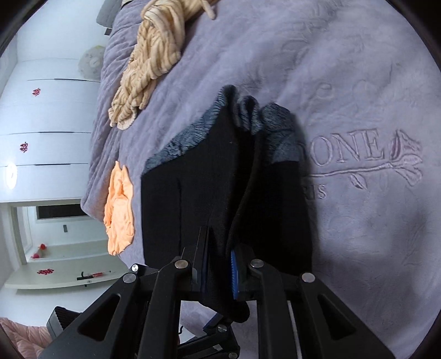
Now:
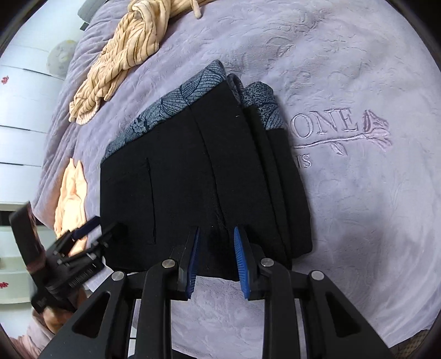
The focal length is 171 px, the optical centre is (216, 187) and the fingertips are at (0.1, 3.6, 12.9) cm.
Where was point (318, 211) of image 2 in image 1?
[326, 246]
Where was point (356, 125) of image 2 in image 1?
[383, 152]
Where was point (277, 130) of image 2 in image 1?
[284, 162]
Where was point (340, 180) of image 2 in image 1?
[354, 218]
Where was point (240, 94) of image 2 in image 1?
[250, 120]
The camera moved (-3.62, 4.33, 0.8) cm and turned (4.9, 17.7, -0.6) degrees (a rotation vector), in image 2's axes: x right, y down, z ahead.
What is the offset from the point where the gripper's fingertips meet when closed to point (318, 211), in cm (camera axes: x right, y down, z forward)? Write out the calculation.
Same point in image 1: (326, 246)
Lens distortion: too large to triangulate
Estimated depth ≈ 13.4 cm
Right of the camera ≈ 9.3 cm
Down from the camera ≈ 2.2 cm
From the fingertips = (right, down, depth) - fingertips = (9.3, 2.2, 13.4) - (0.1, 3.6, 12.9) = (9.2, -1.4, 0.5) cm
Between the fingers? no
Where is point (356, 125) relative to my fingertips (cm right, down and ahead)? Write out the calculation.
Same point in image 1: (383, 152)
Lens distortion: significant, but it mostly cancels in the depth
With the camera's turn undone = (383, 152) rotated by (-4.9, -17.7, 0.6) degrees = (301, 174)
Shift in x = 301 - 356 = -55 px
Pixels from centre = 301 - 216 = 85 px
Depth = (focal length · move right - pixels from centre · move ahead) / shift = (171 · (-3.62) - 85 · 0.8) / (-55) = (-619.02 - 68) / (-55) = -687.02 / (-55) = 12.5 cm
Right of the camera ≈ 14.9 cm
Down from the camera ≈ -6.5 cm
From the fingertips = (right, down, depth) - fingertips = (14.9, -6.5, 12.5) - (0.1, 3.6, 12.9) = (14.8, -10.1, -0.4) cm
Between the fingers? no
